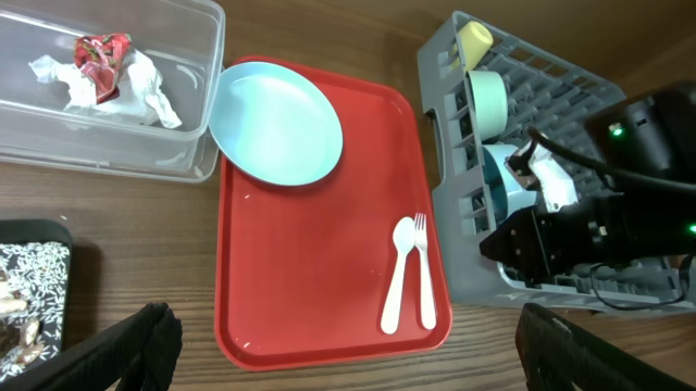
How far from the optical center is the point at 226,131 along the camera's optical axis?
1.419 ft

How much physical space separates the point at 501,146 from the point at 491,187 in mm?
72

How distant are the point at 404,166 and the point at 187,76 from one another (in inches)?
12.95

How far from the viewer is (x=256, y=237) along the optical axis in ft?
1.352

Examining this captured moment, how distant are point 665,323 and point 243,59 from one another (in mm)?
902

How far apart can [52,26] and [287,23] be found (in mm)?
306

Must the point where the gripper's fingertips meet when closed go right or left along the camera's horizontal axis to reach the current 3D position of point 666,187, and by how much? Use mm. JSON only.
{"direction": "right", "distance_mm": 225}

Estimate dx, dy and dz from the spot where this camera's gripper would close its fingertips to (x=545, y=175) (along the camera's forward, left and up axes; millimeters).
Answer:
(242, -190, 53)

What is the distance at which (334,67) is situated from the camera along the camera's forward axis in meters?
0.575

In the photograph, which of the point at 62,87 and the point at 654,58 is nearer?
the point at 62,87

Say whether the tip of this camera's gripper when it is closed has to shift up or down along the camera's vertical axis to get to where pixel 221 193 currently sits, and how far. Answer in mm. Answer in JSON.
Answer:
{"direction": "up", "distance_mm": 36}

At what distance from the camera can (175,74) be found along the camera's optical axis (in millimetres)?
450

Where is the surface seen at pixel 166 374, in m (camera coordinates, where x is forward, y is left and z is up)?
(0.090, 0.047, -0.046)

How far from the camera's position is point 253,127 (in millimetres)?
461

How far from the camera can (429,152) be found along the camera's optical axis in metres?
0.589

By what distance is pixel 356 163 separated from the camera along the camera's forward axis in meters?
0.514

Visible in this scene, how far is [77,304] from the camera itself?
1.055 feet

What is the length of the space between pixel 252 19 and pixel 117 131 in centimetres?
32.0

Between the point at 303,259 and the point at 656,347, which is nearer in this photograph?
the point at 303,259

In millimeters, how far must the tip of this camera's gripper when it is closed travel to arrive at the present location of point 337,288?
344

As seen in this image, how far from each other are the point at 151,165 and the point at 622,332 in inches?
31.12

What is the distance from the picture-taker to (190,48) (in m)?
0.448

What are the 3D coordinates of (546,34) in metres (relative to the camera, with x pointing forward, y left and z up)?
(0.769, -0.434, 0.356)

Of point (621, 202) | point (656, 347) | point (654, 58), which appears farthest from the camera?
point (654, 58)

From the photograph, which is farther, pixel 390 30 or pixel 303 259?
pixel 390 30

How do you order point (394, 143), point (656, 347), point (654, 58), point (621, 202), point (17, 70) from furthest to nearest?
1. point (654, 58)
2. point (656, 347)
3. point (394, 143)
4. point (17, 70)
5. point (621, 202)

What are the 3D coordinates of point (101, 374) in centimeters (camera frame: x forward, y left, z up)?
(6.7, 4.8, -3.4)
